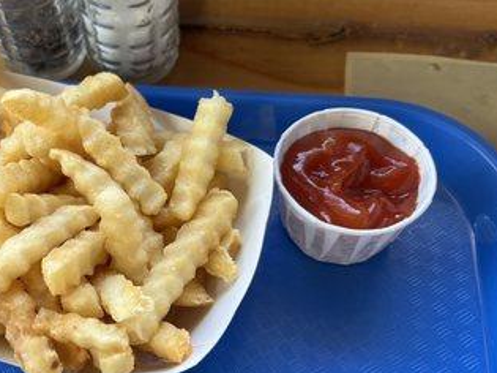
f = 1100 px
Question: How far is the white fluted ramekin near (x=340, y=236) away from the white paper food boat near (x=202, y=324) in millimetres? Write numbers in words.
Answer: Seventy millimetres.

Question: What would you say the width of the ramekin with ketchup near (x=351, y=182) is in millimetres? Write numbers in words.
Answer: Sixty-six millimetres.

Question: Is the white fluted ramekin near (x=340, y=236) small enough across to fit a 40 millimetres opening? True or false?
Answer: False.

